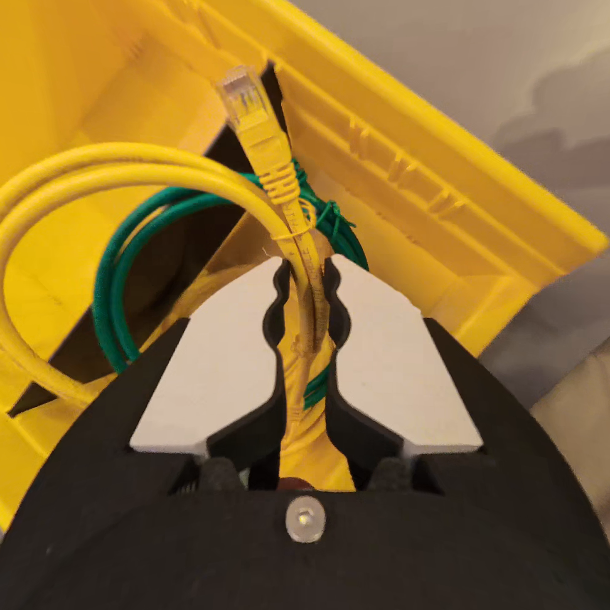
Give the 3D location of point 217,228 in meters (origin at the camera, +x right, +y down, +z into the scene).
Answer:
(-0.050, -0.045, 0.190)

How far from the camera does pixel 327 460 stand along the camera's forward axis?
17.9 centimetres

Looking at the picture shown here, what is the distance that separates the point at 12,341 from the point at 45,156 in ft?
0.539

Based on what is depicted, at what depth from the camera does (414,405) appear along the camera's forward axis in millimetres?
71

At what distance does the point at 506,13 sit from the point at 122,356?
0.937ft

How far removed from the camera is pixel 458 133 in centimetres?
10.2

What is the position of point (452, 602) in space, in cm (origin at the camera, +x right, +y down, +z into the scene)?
(1.8, 3.7, 4.3)

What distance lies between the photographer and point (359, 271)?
0.113m

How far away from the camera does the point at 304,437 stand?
0.205m

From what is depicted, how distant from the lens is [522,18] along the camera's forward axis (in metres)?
0.186

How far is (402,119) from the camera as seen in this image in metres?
0.110

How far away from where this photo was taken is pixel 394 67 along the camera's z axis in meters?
0.199

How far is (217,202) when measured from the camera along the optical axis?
14.1 centimetres

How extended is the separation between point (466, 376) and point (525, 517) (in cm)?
2.9

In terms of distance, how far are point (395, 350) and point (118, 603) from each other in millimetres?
66

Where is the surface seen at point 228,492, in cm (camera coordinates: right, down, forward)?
(-1.2, 2.9, 5.4)

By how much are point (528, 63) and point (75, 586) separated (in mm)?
279

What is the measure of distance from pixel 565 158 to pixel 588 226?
12.7 centimetres
